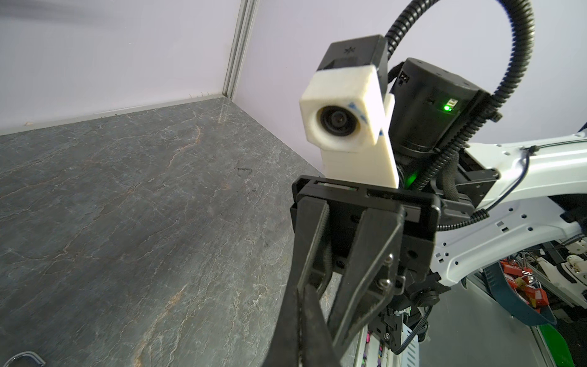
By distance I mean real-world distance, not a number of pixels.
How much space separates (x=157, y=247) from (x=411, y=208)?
38.8 cm

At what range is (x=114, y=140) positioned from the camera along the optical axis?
456 mm

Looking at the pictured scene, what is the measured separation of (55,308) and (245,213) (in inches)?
11.60

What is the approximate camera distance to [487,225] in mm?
342

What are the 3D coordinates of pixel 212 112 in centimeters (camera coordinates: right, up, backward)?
(-26.0, 21.3, -67.5)

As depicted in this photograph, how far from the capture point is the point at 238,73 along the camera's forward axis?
771mm

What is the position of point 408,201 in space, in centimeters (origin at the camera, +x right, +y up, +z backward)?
(7.2, -1.1, -12.9)

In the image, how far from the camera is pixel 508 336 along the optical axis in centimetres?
57.4

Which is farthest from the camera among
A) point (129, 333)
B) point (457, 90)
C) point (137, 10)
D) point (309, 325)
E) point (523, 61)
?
point (137, 10)

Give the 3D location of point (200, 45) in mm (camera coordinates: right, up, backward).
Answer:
(-277, 386, -627)

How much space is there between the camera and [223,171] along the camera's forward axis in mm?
533

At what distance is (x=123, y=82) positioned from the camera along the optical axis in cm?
51.1

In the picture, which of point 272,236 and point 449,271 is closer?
point 449,271

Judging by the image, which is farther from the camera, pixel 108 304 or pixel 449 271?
pixel 449 271

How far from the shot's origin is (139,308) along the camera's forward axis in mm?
297

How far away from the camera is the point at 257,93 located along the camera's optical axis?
0.762 m

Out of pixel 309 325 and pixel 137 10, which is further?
pixel 137 10

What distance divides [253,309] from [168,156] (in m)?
0.363

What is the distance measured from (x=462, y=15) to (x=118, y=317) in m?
0.844

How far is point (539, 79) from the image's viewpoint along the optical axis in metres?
0.463

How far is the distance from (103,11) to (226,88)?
0.408m

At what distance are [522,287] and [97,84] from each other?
1304 millimetres

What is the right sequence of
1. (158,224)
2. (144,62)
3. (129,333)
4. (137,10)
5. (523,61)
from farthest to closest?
(144,62)
(137,10)
(158,224)
(129,333)
(523,61)
